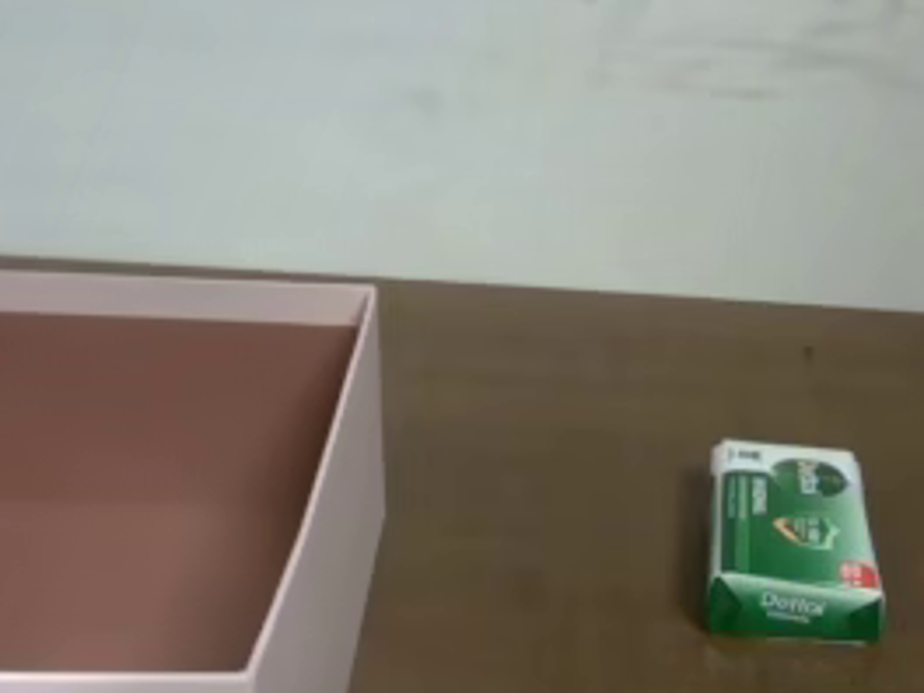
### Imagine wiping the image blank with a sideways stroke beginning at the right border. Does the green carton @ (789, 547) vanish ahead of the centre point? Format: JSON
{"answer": "yes"}

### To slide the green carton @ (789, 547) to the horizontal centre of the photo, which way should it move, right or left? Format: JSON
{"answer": "left"}

